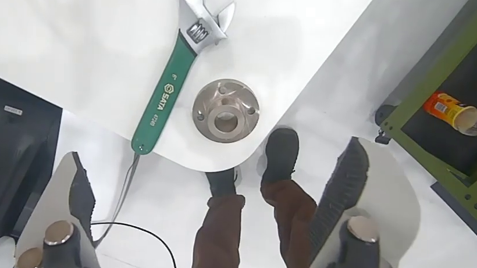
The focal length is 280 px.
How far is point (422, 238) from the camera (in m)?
1.169
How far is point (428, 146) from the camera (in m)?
0.769
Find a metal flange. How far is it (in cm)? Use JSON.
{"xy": [226, 109], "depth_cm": 22.7}
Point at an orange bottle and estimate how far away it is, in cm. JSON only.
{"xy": [454, 114], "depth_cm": 64.9}
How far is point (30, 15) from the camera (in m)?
0.208
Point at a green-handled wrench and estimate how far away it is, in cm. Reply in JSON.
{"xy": [174, 75], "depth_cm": 22.0}
